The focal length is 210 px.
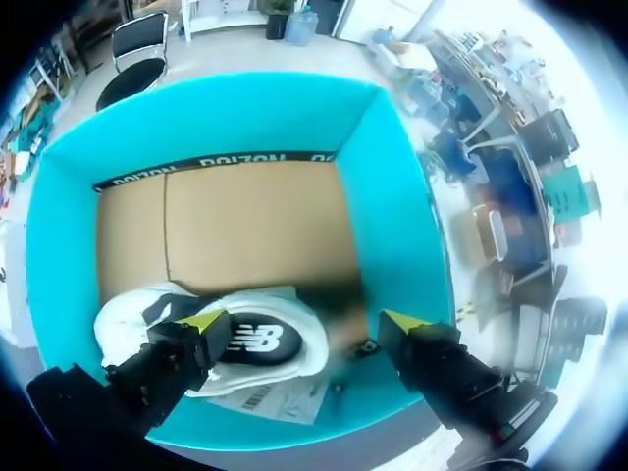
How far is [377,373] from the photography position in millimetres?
173

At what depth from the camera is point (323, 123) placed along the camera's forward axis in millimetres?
211

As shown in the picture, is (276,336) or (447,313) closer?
(447,313)

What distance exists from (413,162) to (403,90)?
201.7cm

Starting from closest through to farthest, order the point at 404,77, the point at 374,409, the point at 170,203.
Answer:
the point at 374,409
the point at 170,203
the point at 404,77

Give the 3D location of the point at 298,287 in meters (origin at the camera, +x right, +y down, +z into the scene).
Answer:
(-0.011, 0.063, 0.258)

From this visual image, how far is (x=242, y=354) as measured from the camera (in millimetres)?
182

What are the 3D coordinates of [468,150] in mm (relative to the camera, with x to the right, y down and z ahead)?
(1501, -817, 1371)

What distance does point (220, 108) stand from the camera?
6.16 inches

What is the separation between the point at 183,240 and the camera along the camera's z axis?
0.768ft

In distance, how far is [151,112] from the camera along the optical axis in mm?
125

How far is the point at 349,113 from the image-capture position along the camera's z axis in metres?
0.197

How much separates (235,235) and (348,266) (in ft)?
0.511

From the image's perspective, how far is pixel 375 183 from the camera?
0.706 feet

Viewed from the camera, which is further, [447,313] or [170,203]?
[170,203]

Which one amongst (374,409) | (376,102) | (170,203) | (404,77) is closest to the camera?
(374,409)

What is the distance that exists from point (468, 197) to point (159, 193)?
2107mm

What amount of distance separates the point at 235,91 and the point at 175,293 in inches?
8.39

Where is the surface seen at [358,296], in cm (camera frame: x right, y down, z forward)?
(7.0, 8.1, 27.3)

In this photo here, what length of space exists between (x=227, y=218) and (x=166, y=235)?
90 millimetres

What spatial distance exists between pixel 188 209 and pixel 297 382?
25.0 centimetres

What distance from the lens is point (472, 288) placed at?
1.301m

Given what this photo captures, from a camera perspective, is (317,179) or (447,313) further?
(317,179)
